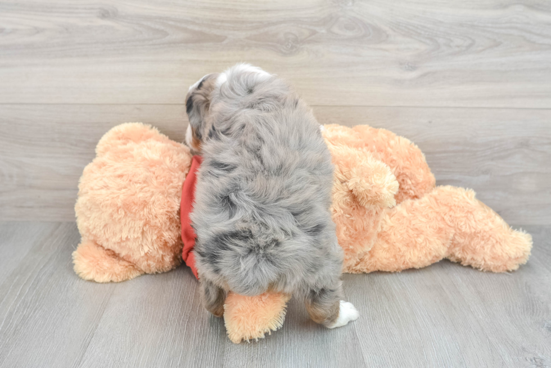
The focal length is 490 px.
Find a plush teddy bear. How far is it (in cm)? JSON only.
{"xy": [360, 207], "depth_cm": 62.2}
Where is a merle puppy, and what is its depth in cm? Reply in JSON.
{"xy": [262, 194], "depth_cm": 50.9}
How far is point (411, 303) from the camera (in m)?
0.625
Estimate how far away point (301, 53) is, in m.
0.703
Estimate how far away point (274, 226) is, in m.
0.506
